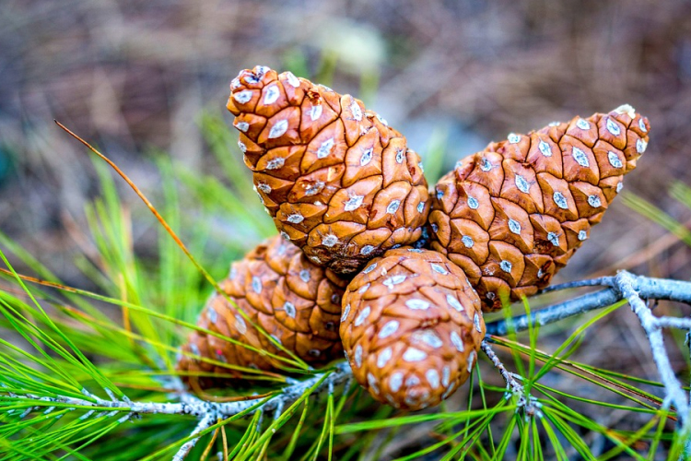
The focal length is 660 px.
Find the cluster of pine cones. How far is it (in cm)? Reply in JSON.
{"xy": [396, 236], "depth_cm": 21.8}
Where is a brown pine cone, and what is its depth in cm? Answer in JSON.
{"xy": [532, 201], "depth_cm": 21.4}
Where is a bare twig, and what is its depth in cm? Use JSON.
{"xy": [512, 384], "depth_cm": 20.0}
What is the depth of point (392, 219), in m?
0.21
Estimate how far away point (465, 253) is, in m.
0.22
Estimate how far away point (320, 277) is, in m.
0.23
